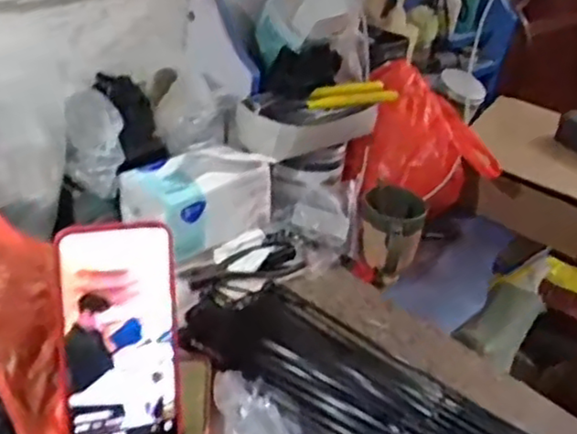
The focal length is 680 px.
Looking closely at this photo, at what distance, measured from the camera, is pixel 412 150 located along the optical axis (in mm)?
915

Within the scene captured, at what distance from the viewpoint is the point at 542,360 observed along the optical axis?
1.476 m

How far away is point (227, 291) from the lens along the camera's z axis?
74.8 cm

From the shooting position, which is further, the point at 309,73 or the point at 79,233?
the point at 309,73

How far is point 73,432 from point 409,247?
1.665 ft

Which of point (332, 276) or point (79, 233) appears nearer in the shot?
point (79, 233)

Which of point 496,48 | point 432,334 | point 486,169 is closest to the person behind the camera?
point 432,334

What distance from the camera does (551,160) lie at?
3.945 ft

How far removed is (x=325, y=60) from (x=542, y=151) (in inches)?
21.74

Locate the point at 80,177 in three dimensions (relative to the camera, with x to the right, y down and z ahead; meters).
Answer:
(-0.223, -0.044, 0.752)

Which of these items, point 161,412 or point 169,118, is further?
point 169,118

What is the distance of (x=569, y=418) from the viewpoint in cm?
63.8

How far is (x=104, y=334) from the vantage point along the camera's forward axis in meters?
0.483

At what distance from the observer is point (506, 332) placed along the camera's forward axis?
3.401 feet

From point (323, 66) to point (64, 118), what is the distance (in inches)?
12.82

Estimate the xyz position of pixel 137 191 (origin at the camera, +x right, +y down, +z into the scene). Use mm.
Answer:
(-160, -28, 740)

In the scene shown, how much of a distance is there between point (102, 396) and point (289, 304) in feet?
0.887

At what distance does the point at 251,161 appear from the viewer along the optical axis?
0.761m

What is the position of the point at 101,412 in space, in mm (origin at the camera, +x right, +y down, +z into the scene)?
(-129, 134, 489)

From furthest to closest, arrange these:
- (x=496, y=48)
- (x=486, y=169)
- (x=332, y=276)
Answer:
(x=496, y=48) > (x=486, y=169) > (x=332, y=276)

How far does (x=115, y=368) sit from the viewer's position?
0.489 m

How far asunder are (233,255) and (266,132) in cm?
15.4

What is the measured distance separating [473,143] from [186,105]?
394 mm
